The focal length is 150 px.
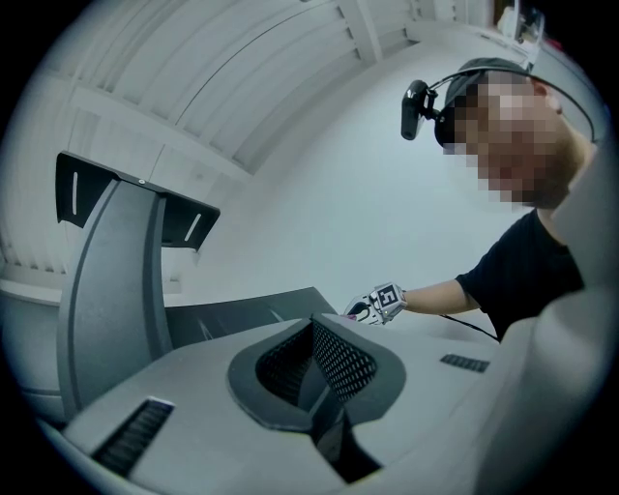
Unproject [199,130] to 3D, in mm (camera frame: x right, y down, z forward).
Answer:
(-824, -857, 741)

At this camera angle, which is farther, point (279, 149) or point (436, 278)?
point (279, 149)

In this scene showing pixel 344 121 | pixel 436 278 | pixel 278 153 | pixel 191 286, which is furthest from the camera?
pixel 191 286

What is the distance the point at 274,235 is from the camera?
0.998 metres

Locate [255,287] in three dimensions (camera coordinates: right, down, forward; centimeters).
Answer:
(-41.5, 31.4, 102.6)

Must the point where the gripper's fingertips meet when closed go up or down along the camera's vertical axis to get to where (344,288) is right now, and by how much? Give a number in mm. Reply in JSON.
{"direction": "down", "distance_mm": 186}

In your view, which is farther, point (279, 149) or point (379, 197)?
point (279, 149)

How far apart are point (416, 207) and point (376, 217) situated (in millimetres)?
227

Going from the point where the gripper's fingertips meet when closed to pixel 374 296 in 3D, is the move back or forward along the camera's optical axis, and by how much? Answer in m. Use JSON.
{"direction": "forward", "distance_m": 0.278}

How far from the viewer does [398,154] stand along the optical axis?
0.722 meters

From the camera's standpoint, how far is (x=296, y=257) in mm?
915

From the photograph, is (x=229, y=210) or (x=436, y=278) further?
(x=229, y=210)

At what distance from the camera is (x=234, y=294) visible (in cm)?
111.1

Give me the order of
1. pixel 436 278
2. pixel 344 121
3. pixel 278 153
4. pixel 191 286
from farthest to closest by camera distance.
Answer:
1. pixel 191 286
2. pixel 278 153
3. pixel 344 121
4. pixel 436 278

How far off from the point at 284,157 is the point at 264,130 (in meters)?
0.374

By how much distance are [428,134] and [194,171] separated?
1761 millimetres

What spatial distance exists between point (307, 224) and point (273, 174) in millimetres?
536

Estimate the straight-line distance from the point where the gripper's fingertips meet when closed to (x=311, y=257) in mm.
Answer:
766

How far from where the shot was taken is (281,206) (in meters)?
0.998

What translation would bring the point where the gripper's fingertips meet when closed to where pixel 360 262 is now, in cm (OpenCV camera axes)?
(25.8, 3.8, 65.4)

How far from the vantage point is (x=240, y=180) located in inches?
44.09

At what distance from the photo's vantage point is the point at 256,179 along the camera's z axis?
3.712 ft

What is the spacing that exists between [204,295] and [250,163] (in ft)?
4.643

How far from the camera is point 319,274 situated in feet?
2.777

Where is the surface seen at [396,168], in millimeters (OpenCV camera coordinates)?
(497, -454, 725)

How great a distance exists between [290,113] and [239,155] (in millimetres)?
604

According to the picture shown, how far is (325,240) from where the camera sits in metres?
0.853
